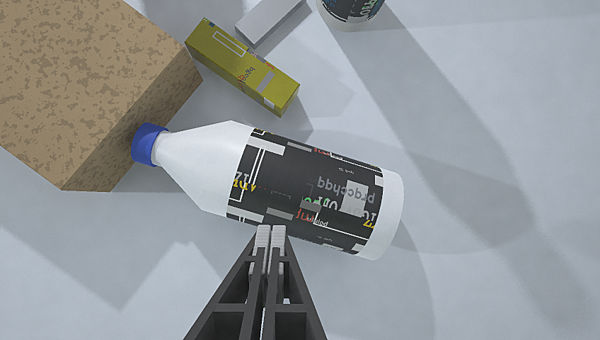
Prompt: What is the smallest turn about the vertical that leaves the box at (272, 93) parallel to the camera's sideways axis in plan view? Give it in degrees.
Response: ~34°.

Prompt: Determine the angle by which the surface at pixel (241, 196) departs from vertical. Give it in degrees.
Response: ~62°.

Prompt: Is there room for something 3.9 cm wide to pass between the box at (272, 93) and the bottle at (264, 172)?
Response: No.

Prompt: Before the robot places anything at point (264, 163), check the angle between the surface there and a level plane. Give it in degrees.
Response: ~13°.

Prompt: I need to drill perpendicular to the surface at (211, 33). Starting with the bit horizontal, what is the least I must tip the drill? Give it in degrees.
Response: ~90°.

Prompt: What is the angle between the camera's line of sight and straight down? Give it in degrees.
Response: ~8°.

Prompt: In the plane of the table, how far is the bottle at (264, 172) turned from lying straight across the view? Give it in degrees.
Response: ~17°.

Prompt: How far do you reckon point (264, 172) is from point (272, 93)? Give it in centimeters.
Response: ~7.8 cm.

